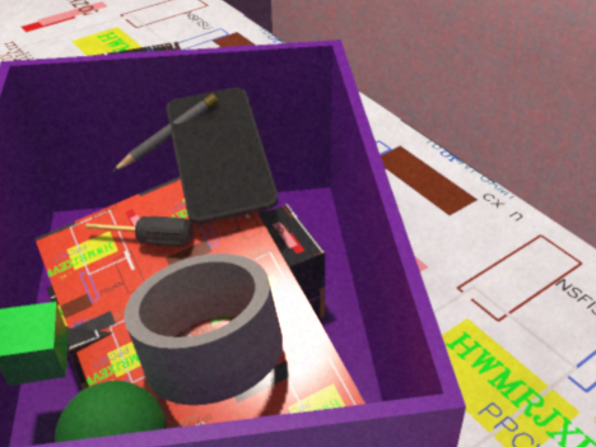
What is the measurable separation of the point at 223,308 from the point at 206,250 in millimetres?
58

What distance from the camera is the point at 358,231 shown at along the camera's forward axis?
630 mm

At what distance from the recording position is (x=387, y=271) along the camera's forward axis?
0.52 metres

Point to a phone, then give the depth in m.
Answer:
(220, 158), 0.611 m

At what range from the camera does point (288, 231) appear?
62.6cm

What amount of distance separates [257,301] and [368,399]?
171 mm

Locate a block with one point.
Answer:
(31, 344)

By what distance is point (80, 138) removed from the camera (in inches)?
28.11

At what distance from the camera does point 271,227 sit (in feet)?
2.07

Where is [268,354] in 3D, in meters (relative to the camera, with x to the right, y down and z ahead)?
(-0.019, 0.083, 0.482)

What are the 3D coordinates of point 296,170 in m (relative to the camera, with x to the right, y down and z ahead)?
(-0.002, -0.055, 0.769)

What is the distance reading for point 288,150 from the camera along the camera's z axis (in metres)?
0.75

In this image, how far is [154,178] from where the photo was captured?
2.479ft

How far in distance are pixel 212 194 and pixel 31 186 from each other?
0.672 feet

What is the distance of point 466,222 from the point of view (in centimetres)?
75.1
